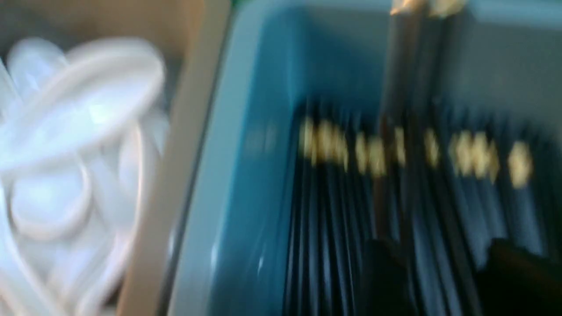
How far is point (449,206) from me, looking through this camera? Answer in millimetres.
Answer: 205 mm
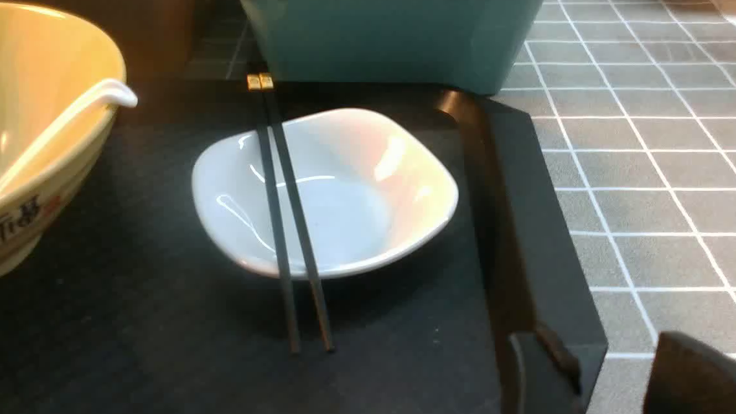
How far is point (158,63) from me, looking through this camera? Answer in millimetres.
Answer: 424 mm
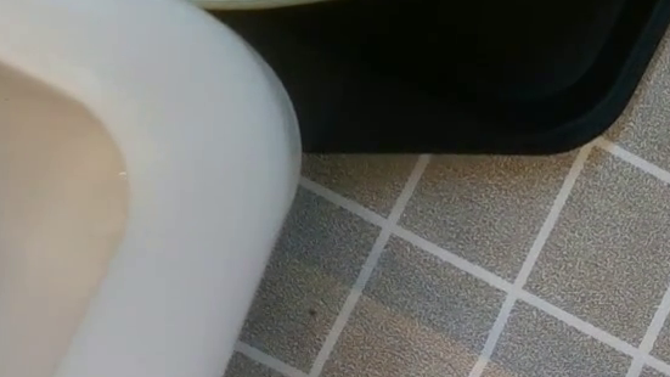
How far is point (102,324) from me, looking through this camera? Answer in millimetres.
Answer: 163 mm
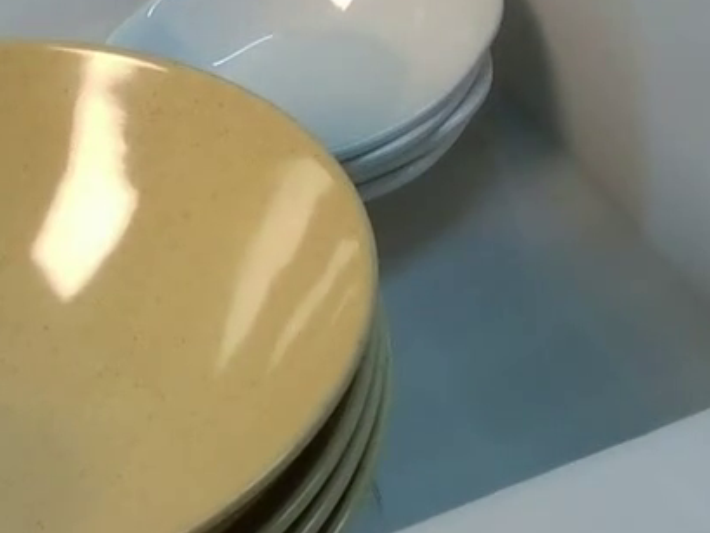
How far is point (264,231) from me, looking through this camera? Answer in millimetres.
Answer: 407 mm
